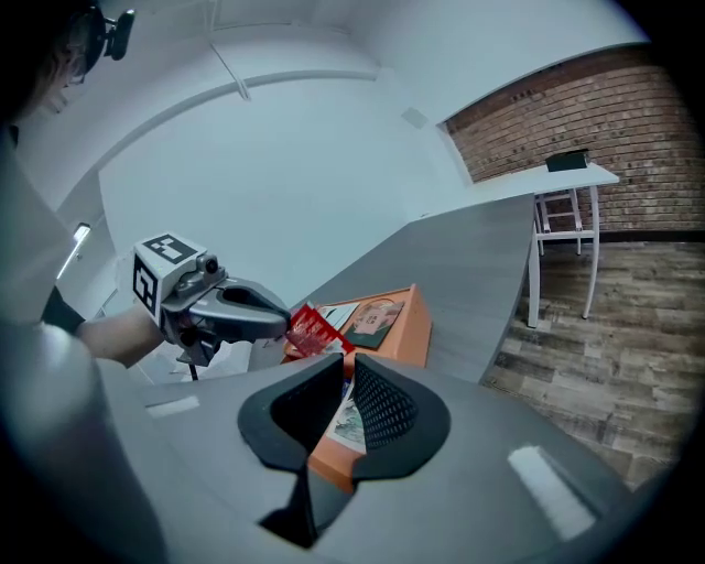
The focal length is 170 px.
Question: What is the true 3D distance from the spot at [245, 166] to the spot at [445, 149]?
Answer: 145.7 centimetres

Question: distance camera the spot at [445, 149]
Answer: 107.6 centimetres

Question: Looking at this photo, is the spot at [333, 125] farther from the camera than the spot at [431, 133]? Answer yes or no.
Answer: No

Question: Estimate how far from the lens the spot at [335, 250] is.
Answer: 87.4 centimetres

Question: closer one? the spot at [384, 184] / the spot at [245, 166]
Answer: The spot at [245, 166]

